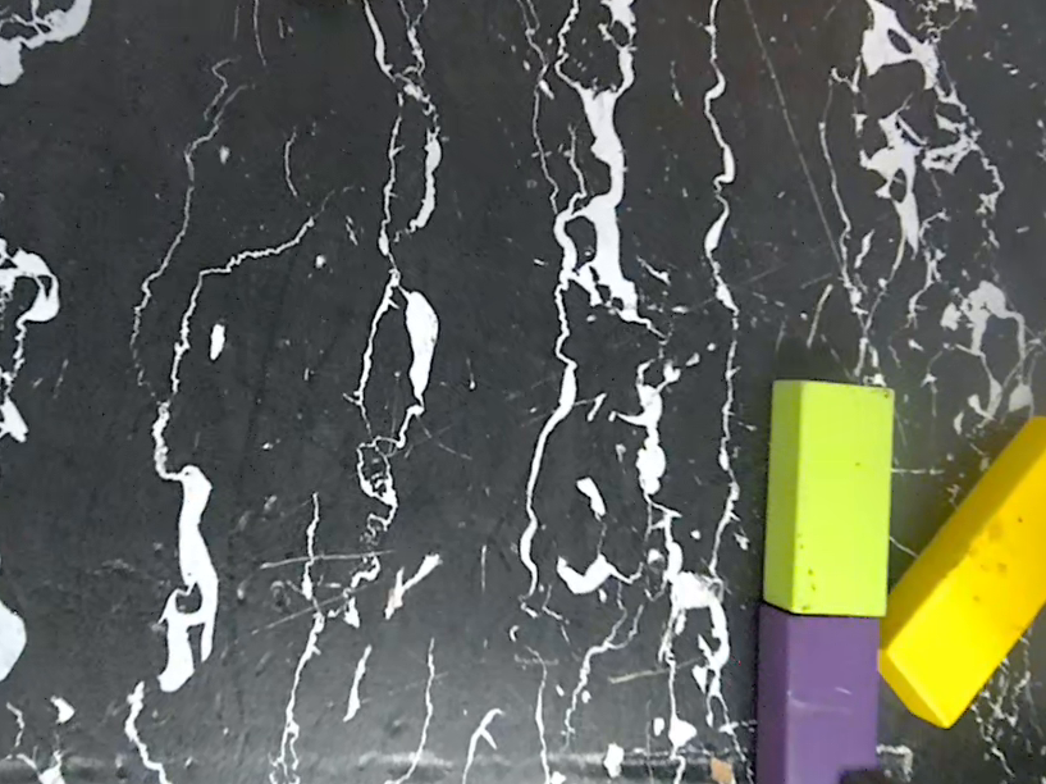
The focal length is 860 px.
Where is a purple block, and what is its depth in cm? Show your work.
Pixel: (816, 689)
Endpoints: (757, 730), (876, 733)
Span in the image = sqrt((876 - 757)**2 + (733 - 730)**2) = 119 px
Physical span ~ 3.2 cm
Depth = focal length * physical span / span in the image = 860 * 3.2 / 119 = 23.1 cm
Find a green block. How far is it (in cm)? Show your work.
Pixel: (832, 423)
Endpoints: (767, 496), (888, 501)
Span in the image = sqrt((888 - 767)**2 + (501 - 496)**2) = 121 px
Physical span ~ 3.4 cm
Depth = focal length * physical span / span in the image = 860 * 3.4 / 121 = 24.2 cm
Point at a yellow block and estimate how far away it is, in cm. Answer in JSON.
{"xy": [969, 593], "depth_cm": 24.8}
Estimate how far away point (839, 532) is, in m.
0.241
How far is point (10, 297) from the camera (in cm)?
21.7
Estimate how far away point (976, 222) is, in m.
0.273
